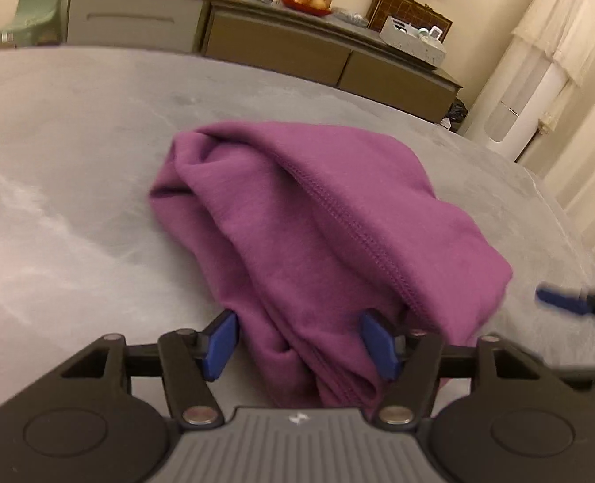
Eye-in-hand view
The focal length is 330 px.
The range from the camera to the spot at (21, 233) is 16.1 centimetres.
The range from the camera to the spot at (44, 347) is 12.9 centimetres.
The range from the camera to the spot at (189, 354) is 8.7 centimetres.
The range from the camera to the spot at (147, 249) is 19.0 centimetres.
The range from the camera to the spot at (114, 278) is 17.0 centimetres.
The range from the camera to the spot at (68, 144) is 22.3 centimetres.
